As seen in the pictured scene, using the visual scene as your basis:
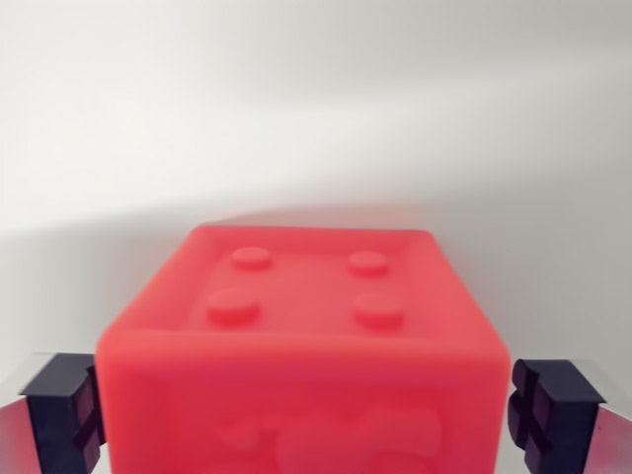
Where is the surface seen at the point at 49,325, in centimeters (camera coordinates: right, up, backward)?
(-6.4, -2.0, -11.9)

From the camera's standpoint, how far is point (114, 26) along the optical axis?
0.327ft

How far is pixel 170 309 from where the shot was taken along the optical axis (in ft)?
0.25

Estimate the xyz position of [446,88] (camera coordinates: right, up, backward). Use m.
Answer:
(0.025, 0.031, -0.104)

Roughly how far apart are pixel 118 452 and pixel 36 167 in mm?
67

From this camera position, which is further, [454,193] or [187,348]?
[454,193]

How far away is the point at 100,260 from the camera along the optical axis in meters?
0.11

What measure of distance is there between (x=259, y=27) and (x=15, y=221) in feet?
0.22

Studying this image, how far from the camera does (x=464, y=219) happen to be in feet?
0.37

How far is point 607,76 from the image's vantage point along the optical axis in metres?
0.10

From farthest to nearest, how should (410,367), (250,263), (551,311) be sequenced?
(551,311) → (250,263) → (410,367)

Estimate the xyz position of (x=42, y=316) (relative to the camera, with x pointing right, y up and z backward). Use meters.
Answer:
(-0.066, -0.018, -0.118)

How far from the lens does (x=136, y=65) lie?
0.10 m

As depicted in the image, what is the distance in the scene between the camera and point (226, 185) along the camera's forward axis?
0.11m

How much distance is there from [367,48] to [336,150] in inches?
0.83

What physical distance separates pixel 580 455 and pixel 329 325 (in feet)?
0.18

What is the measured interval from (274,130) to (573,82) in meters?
0.06

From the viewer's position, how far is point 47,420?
89 millimetres

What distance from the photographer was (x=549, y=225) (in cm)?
11.2

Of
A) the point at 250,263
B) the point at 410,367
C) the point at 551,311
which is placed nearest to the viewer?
the point at 410,367

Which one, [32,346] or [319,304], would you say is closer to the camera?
[319,304]

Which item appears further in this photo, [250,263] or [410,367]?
[250,263]

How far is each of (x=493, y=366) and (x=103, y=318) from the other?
9.0 centimetres
